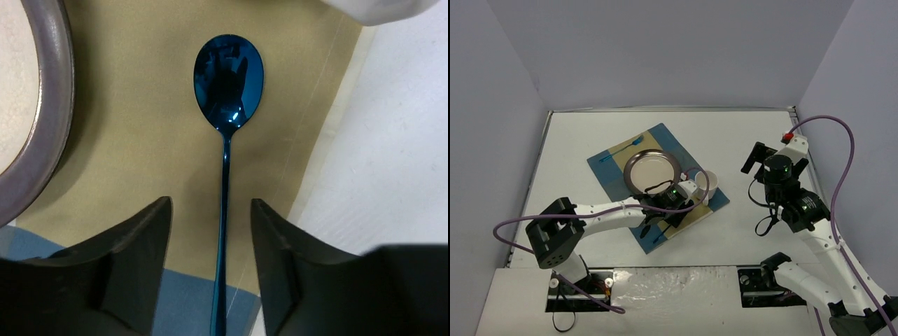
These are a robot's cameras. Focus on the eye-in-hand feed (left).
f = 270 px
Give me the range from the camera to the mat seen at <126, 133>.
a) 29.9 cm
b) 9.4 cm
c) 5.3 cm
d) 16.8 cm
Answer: d
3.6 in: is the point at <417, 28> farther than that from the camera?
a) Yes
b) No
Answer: a
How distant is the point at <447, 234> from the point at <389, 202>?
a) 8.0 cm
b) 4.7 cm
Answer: b
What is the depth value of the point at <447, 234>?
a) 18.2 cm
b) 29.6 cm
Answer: a
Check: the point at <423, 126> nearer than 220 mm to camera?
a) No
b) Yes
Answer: b
